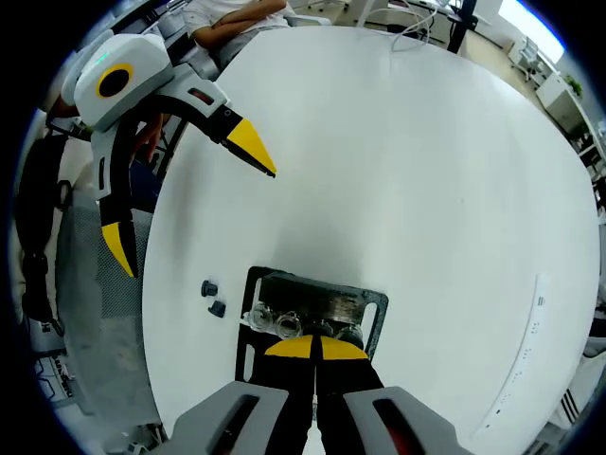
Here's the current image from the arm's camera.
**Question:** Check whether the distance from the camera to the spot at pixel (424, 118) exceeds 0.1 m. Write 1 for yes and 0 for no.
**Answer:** 1

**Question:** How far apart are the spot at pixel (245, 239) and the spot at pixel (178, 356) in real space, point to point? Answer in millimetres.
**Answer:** 197 mm

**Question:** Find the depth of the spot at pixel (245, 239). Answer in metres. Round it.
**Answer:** 0.20 m

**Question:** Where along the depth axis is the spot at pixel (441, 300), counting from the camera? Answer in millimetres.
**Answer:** 169 mm

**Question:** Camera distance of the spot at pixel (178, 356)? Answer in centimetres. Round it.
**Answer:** 19 cm

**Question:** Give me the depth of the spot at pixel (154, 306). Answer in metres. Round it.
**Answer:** 0.21 m

